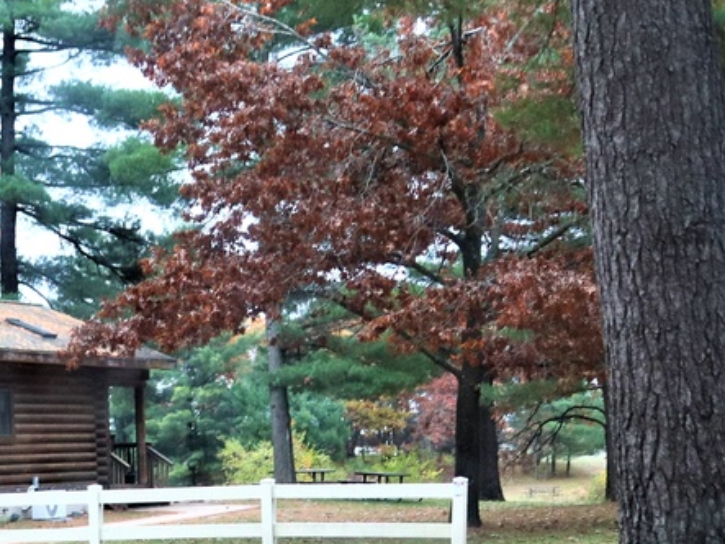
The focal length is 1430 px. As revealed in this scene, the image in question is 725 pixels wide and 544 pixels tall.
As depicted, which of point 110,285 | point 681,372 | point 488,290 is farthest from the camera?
point 110,285

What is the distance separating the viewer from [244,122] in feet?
65.2

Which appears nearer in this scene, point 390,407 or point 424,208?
point 424,208

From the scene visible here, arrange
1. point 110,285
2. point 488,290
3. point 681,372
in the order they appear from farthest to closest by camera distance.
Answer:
1. point 110,285
2. point 488,290
3. point 681,372

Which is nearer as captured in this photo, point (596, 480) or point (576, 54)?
point (576, 54)

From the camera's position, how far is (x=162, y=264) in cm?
2090

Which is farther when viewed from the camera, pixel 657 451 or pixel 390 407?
pixel 390 407

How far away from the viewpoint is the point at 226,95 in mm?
20204

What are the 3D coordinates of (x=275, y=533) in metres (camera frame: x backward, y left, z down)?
(-16.03, 0.98, 2.94)

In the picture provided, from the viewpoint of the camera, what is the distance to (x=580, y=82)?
7.61 meters

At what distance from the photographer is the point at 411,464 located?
39868 millimetres

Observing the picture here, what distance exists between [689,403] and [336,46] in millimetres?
14632

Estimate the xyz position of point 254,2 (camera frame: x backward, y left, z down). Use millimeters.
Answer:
(-24080, 1807, -4508)

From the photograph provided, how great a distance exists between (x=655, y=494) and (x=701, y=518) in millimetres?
253

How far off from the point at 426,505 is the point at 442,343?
11.8m

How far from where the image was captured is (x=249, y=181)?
1984 cm

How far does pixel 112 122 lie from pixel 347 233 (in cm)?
1980

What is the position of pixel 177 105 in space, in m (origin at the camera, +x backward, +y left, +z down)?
(-21.56, 2.78, -2.49)

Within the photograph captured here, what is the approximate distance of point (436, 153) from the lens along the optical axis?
19781 mm

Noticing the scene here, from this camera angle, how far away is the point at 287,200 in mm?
19843

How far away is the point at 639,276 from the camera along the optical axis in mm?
7224

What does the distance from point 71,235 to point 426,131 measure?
20.9m

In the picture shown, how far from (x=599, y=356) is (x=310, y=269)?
4173 mm
